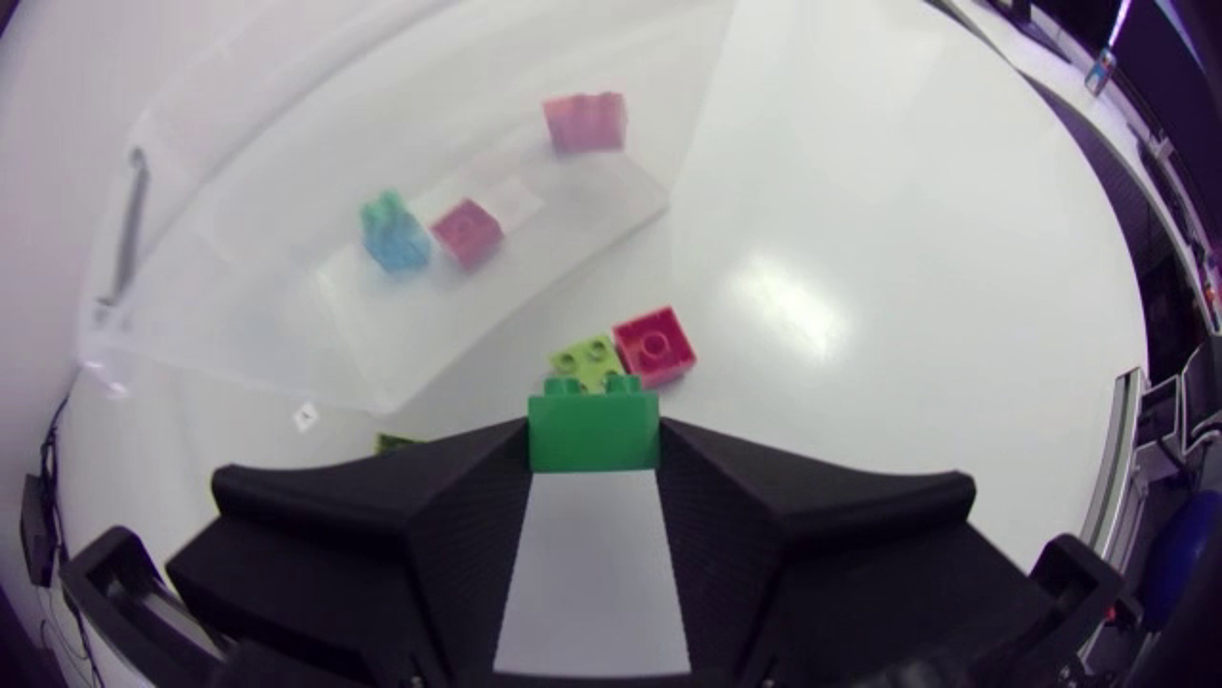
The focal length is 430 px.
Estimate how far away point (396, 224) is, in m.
0.26
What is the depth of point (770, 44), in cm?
35.2
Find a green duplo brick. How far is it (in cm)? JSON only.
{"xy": [594, 421], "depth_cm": 9.8}
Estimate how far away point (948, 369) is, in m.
0.21
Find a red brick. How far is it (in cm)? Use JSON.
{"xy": [652, 344], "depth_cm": 21.3}
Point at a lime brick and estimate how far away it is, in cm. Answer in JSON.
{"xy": [581, 358], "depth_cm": 21.0}
